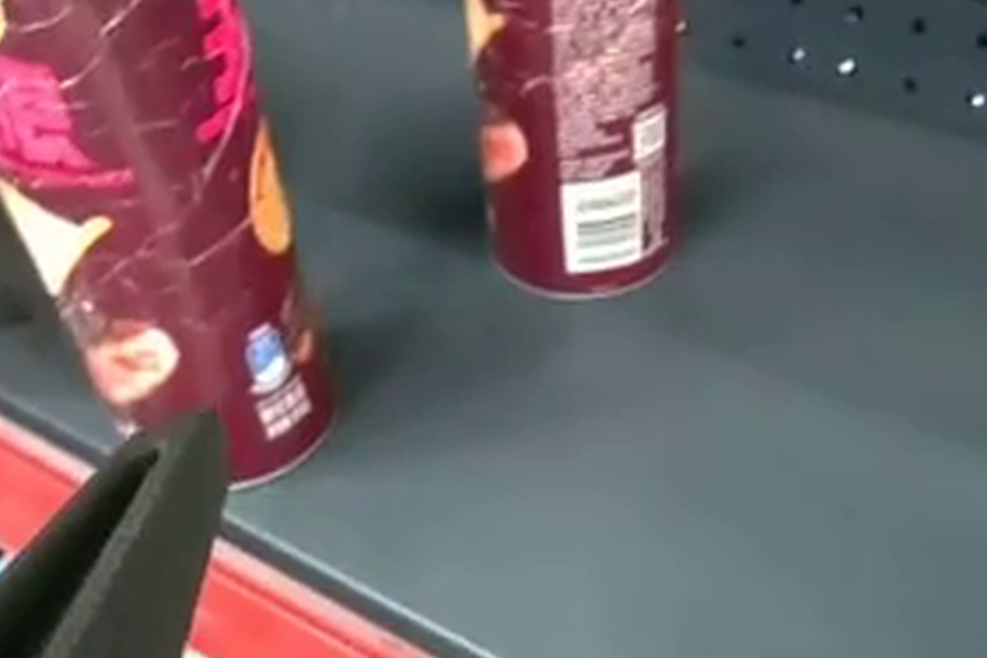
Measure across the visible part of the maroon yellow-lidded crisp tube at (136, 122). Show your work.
Physical span ≈ 6.1 cm
Edge pixels: (0, 191), (251, 66)
Apparent span = sqrt((251 - 0)^2 + (191 - 66)^2) = 280 px
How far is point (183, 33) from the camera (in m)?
0.236
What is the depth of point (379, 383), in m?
0.358
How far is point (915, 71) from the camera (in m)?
0.429
